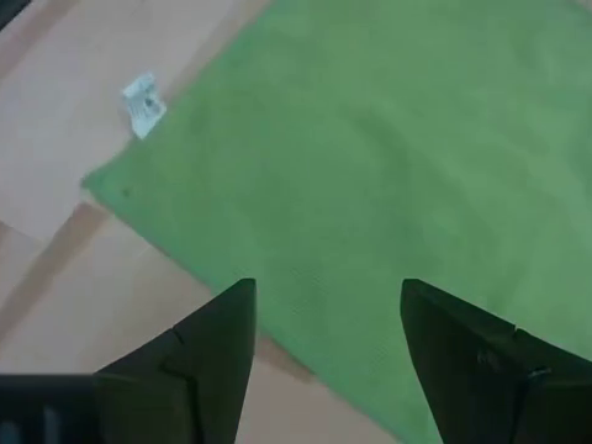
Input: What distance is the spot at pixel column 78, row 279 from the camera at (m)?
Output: Somewhere near 0.179 m.
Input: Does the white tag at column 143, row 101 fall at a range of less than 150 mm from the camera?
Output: no
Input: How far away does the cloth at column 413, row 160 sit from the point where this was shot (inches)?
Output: It's 8.6 in away.
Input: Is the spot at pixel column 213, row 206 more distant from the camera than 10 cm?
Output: yes
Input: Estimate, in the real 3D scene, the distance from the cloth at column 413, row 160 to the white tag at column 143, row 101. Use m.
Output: 0.150 m or so.
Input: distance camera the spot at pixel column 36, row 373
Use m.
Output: Estimated at 0.167 m.
